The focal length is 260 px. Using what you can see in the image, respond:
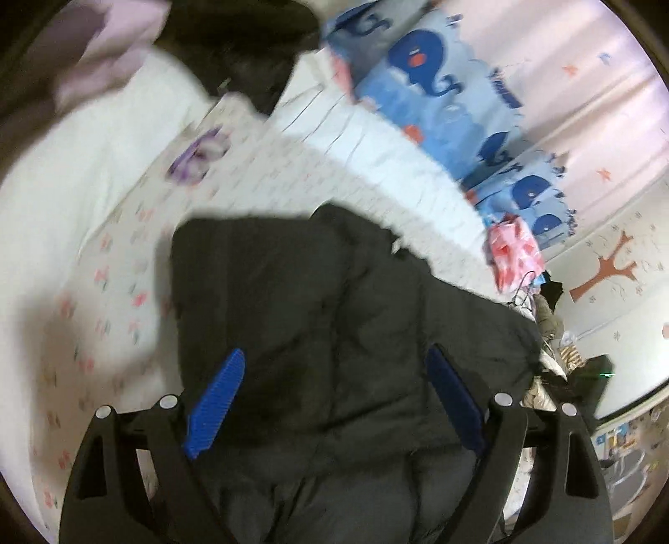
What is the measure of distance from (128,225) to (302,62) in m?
0.57

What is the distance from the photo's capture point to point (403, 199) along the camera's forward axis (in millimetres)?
622

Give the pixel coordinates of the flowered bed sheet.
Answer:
(105,293)

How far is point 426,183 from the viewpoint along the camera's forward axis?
70.8 centimetres

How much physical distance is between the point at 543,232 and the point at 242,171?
5.113ft

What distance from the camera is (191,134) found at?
27.7 centimetres

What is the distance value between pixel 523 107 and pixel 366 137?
2.406 feet

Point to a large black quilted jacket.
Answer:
(335, 318)

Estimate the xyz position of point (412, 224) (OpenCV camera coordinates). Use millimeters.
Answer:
(186, -135, 593)

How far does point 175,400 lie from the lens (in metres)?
0.07

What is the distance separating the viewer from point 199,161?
276 millimetres

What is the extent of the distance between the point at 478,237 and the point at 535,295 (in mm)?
516

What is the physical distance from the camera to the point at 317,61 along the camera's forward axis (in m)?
0.51

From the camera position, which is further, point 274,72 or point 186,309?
point 274,72

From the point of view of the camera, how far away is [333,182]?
46.7cm

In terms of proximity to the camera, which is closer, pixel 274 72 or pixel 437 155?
pixel 274 72

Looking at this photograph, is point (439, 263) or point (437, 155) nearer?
point (439, 263)

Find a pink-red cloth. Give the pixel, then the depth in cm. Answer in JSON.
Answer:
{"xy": [514, 251], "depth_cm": 81.7}

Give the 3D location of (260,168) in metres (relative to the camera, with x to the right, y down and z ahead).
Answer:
(-0.115, -0.170, 0.357)

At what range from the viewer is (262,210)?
1.055ft
